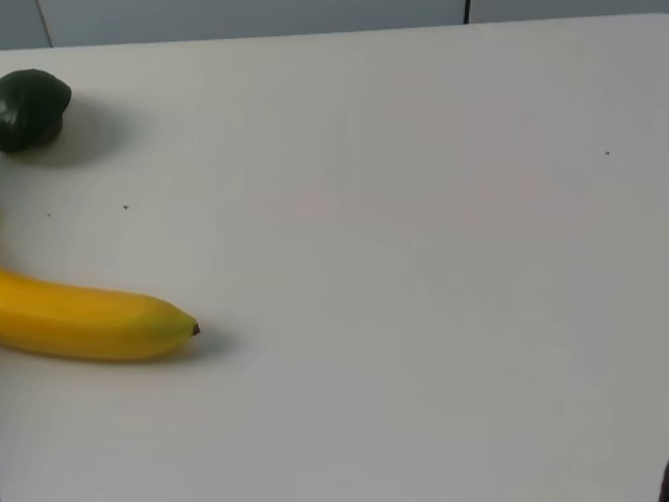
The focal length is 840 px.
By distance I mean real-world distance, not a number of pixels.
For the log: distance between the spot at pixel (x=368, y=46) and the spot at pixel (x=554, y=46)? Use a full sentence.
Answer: As the crow flies, the spot at pixel (x=368, y=46) to the spot at pixel (x=554, y=46) is 0.13 metres.
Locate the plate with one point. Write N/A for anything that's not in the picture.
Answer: N/A
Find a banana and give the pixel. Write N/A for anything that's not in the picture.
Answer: (x=49, y=312)
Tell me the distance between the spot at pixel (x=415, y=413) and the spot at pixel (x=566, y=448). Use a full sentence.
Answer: The spot at pixel (x=415, y=413) and the spot at pixel (x=566, y=448) sit about 0.07 metres from each other.
